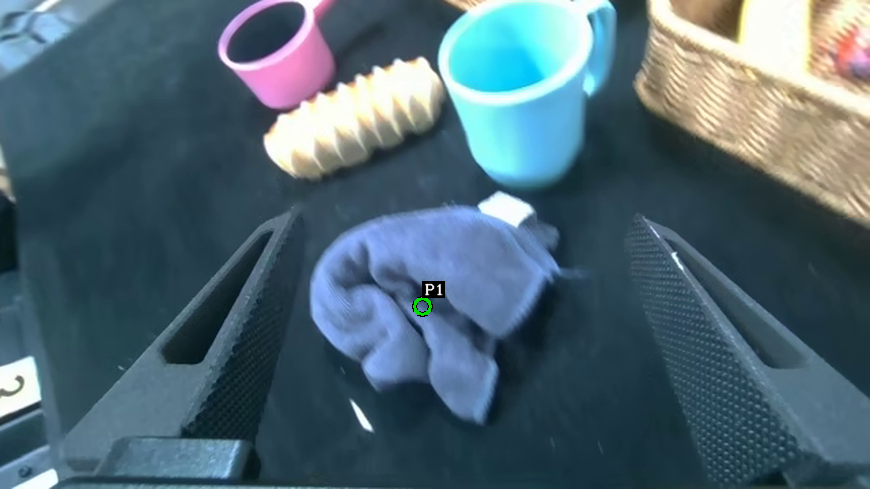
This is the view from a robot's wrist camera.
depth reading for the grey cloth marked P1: 25 cm
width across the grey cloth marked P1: 12 cm
